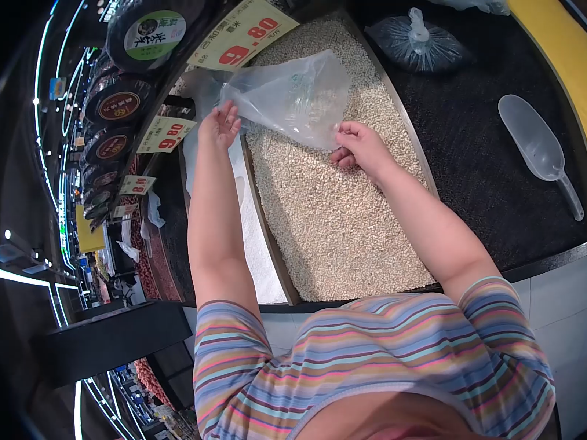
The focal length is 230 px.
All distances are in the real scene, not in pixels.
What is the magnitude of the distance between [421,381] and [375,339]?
8.6cm

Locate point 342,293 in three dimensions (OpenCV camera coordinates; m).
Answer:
(0.114, 0.173, 0.506)

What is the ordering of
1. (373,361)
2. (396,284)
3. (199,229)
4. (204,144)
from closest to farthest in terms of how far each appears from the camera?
(373,361) → (199,229) → (204,144) → (396,284)

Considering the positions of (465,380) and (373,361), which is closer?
(465,380)

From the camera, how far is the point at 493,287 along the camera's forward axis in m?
0.186

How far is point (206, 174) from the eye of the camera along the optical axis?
0.360 metres

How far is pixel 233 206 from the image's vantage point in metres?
0.374

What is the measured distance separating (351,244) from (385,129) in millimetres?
247

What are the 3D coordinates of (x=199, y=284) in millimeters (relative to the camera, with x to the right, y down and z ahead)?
(-143, 95, 308)

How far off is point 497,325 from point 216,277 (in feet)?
1.179

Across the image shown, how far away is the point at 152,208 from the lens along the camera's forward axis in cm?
92.0

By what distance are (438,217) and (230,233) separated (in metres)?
0.318

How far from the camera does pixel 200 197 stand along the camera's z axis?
0.352 metres

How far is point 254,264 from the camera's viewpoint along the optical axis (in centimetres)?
66.9

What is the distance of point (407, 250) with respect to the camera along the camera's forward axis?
40.7cm

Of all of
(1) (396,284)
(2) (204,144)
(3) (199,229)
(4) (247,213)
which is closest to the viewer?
(3) (199,229)

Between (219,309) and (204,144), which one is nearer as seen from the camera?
(219,309)

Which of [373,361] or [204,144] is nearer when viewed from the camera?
[373,361]

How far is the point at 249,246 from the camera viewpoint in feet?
2.174

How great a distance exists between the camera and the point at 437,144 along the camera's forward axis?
0.333 meters

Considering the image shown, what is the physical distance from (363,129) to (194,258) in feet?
1.110

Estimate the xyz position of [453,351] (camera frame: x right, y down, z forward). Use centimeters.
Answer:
(15.1, 12.7, 14.8)

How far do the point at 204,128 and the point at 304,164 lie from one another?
0.208 metres
